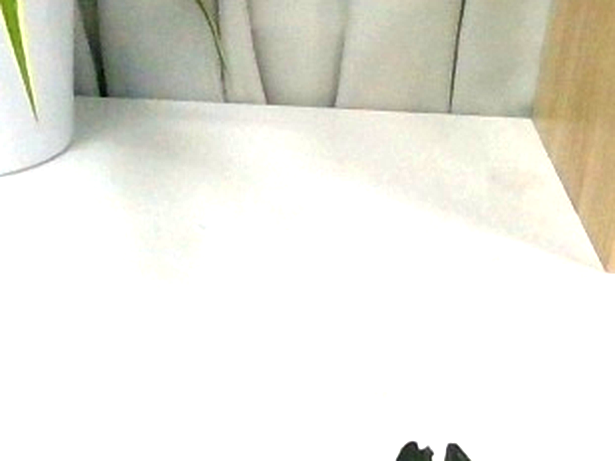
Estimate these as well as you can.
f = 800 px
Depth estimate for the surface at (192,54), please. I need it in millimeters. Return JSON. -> {"answer_mm": 661}
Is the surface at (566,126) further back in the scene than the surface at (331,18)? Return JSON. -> {"answer": false}
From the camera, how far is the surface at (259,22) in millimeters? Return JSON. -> {"answer_mm": 647}
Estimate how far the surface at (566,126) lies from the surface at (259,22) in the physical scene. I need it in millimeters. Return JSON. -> {"answer_mm": 251}
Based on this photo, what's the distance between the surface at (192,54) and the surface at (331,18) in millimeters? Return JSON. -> {"answer_mm": 115}
